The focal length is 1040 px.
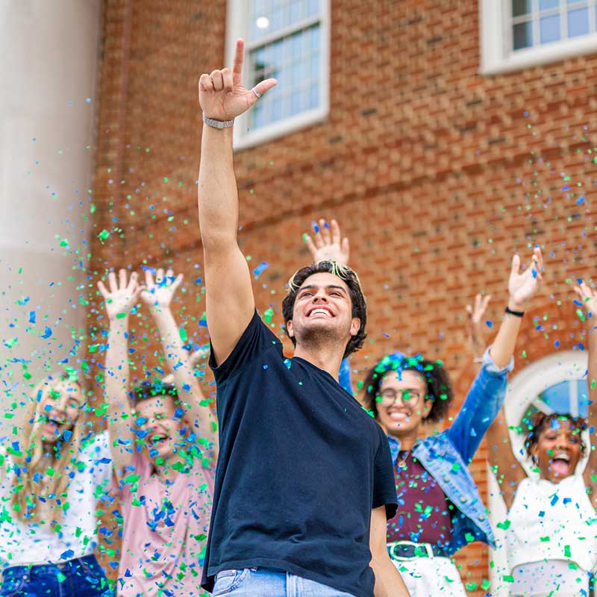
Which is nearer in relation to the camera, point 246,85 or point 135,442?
point 135,442

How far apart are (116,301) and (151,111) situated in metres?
5.10

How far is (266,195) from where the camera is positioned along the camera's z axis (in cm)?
825

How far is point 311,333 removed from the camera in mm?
2793

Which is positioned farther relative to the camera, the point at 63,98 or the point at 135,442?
the point at 63,98

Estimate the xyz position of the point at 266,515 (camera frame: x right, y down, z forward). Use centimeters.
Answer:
(-7, 49, 233)

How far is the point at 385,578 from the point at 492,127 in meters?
4.93

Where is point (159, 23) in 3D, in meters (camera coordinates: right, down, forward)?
(-1.30, -2.56, 9.69)

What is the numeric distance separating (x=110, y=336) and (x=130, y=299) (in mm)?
291

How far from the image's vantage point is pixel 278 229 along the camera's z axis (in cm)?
814

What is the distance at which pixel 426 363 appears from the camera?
4504mm

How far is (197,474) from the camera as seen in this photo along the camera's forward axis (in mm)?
4438

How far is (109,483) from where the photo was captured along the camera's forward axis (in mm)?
4570

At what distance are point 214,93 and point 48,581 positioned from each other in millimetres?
2544

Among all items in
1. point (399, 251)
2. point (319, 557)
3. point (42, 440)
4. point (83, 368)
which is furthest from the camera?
point (399, 251)

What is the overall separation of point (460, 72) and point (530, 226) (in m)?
1.34

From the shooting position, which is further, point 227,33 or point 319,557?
point 227,33

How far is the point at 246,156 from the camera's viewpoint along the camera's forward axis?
8.54 m

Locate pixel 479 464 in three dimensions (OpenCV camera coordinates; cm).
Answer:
(116, 107, 669)

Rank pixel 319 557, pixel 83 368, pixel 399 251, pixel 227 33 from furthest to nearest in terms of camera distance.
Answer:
pixel 227 33
pixel 399 251
pixel 83 368
pixel 319 557

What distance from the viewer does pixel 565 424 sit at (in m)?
4.71

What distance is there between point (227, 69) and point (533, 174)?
4.70m

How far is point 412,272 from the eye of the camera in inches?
289
